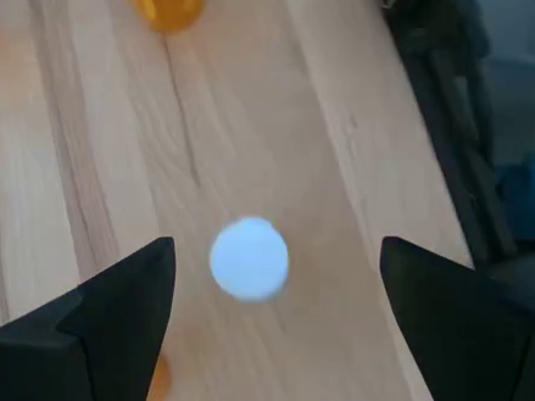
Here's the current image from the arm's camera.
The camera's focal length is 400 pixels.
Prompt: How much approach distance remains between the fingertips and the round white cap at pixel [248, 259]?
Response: 0.8in

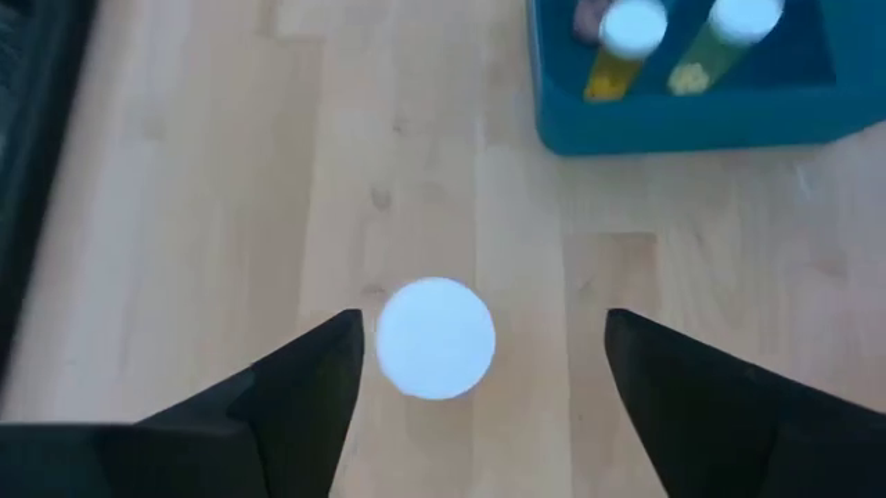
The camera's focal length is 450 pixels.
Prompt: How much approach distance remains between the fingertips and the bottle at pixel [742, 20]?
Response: 4.6in

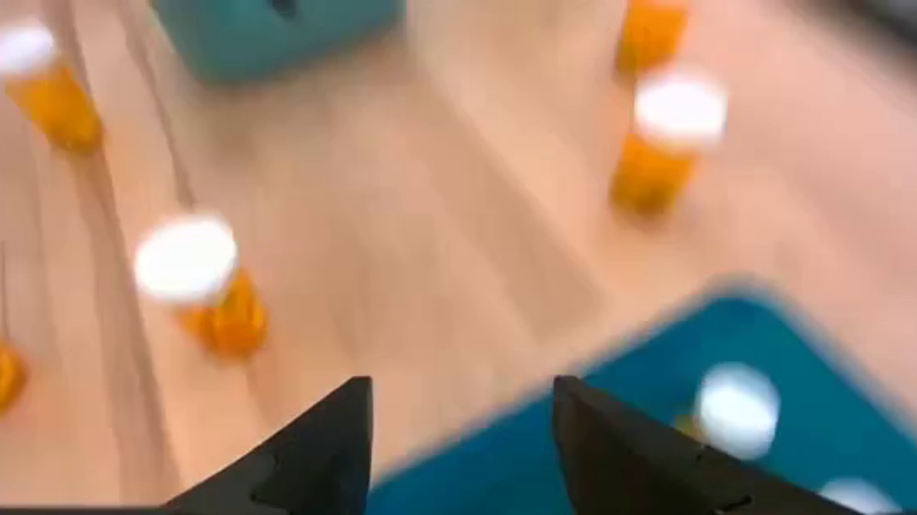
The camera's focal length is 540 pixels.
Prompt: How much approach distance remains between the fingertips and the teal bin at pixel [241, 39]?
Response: 12.2in

